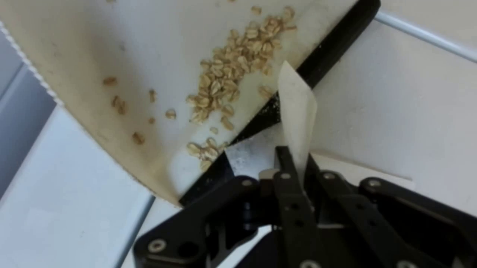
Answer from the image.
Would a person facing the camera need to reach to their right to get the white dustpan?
yes

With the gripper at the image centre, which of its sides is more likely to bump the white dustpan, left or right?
left

